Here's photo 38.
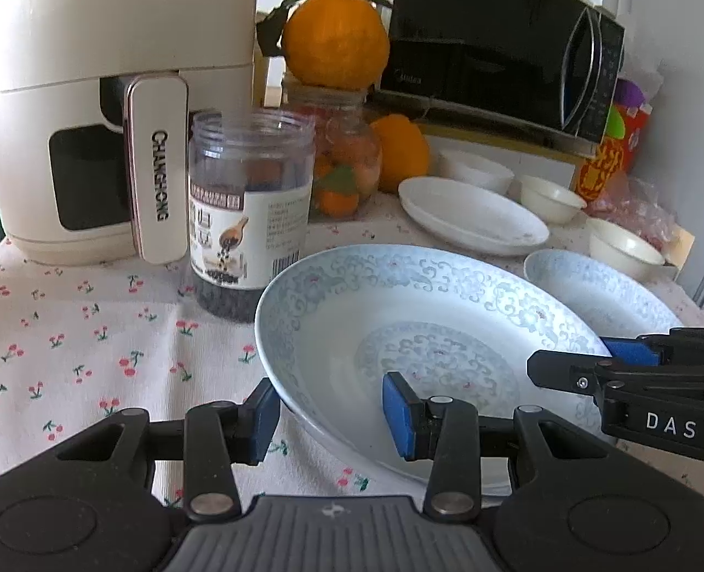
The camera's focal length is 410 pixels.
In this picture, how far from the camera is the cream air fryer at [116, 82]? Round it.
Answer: 21cm
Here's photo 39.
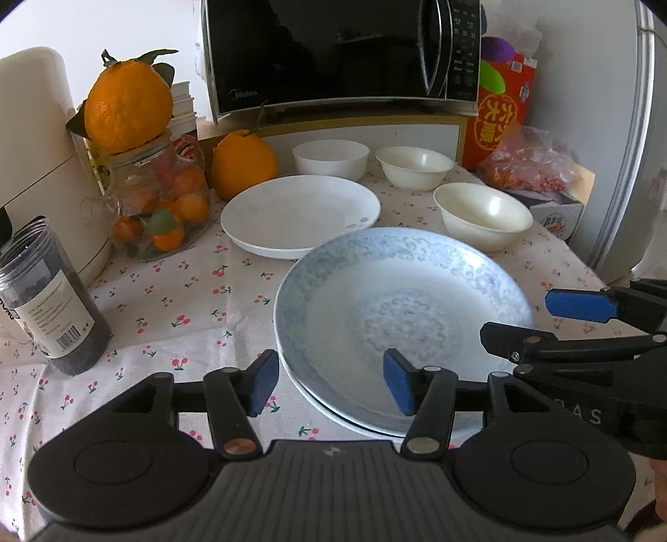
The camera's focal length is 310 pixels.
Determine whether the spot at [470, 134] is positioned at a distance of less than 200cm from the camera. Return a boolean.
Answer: true
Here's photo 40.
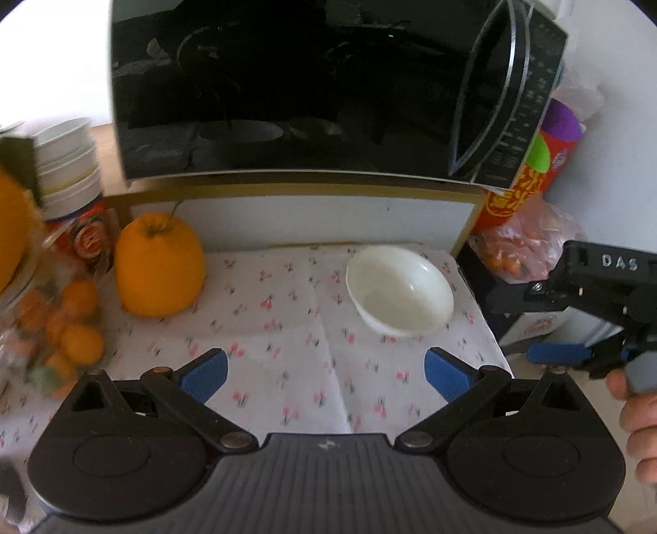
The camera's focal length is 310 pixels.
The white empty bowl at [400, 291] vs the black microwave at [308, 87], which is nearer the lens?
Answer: the black microwave
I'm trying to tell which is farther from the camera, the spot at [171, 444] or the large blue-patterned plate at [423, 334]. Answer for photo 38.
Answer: the large blue-patterned plate at [423, 334]
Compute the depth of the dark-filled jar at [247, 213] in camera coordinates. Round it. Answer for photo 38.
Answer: 21cm
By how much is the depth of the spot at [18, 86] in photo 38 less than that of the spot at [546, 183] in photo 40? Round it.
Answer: 36cm
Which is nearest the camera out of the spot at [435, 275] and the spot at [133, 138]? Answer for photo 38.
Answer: the spot at [133, 138]
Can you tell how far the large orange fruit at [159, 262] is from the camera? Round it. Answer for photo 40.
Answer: 23cm
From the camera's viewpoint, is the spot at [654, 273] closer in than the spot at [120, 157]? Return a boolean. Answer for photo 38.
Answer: false
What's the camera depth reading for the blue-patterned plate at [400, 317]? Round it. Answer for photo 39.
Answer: 23cm
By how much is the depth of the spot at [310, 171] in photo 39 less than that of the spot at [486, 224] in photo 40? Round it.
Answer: 20cm
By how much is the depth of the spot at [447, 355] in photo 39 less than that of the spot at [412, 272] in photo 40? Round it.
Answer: 14cm
